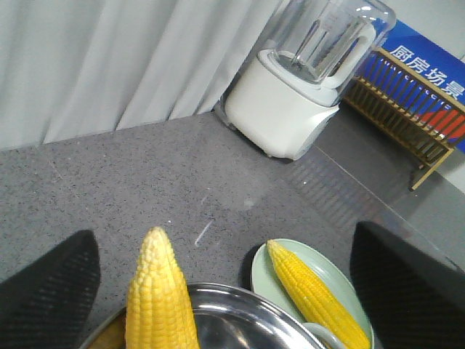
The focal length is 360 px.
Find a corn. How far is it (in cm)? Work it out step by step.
Position in the image: (318, 305)
Opposite edges: (300, 310), (327, 287)
Size in pixels = sqrt((327 - 300)^2 + (310 - 287)^2) = 35 px
Physical size ≈ 4.7 cm
Depth = focal length * physical size / size in pixels = 360 * 4.7 / 35 = 48.3 cm
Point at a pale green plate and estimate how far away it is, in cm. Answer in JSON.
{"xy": [265, 283], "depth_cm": 49.6}
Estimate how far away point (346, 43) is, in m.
0.721
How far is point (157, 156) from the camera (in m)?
0.596
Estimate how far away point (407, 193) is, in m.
1.010
